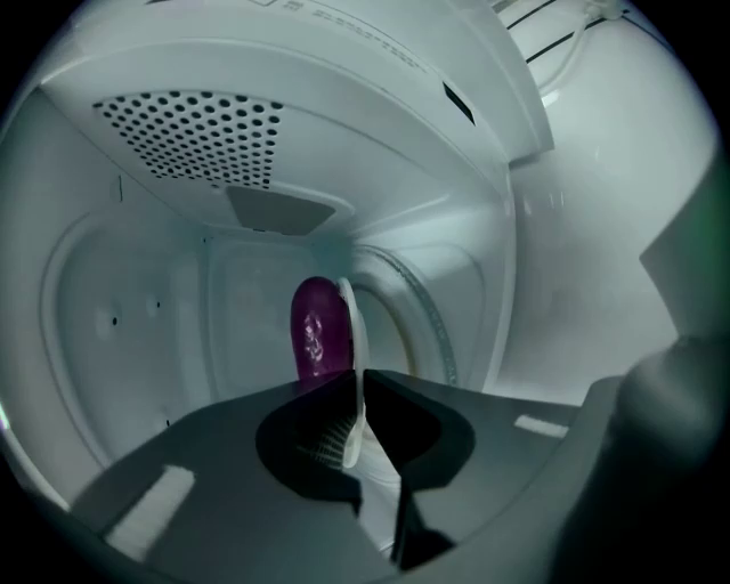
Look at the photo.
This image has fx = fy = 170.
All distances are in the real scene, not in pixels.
I'd like to know the distance between the spot at (418, 389) and the spot at (455, 394). roughly 17 millimeters
So how far away from us is the spot at (418, 389) in this picture? Estimated at 70 millimeters.
What's the camera depth reading for the spot at (455, 394)? The spot at (455, 394) sits about 61 millimeters away.
